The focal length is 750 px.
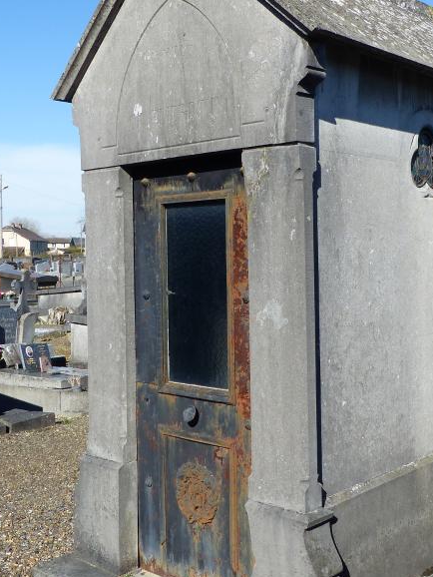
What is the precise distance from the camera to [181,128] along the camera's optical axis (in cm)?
435

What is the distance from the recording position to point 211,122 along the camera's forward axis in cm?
417

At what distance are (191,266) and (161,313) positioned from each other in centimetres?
39

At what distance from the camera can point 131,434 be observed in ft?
16.1

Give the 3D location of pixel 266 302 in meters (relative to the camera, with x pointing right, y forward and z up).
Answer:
(0.27, 3.96, -0.07)

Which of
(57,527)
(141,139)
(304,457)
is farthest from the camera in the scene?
(57,527)

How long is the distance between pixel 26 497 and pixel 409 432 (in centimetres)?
384

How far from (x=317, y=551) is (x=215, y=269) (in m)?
1.63

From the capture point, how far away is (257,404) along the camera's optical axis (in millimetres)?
4034

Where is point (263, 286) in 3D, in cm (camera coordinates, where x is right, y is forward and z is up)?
(25, 397, 2)

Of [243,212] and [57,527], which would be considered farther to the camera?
[57,527]

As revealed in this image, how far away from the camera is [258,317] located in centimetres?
401

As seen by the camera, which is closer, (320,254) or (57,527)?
(320,254)

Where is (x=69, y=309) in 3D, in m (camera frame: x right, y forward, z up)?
(-4.14, 21.47, -0.59)

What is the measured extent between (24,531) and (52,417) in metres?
4.14

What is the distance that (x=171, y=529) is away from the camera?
15.5 ft

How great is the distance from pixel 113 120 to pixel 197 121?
783 millimetres

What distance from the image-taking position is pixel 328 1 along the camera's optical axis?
426 centimetres

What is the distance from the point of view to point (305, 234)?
12.5 feet

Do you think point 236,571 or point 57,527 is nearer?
point 236,571

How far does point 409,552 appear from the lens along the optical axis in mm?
4580

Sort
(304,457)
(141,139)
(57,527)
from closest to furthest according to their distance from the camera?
(304,457), (141,139), (57,527)

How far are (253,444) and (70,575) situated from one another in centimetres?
170
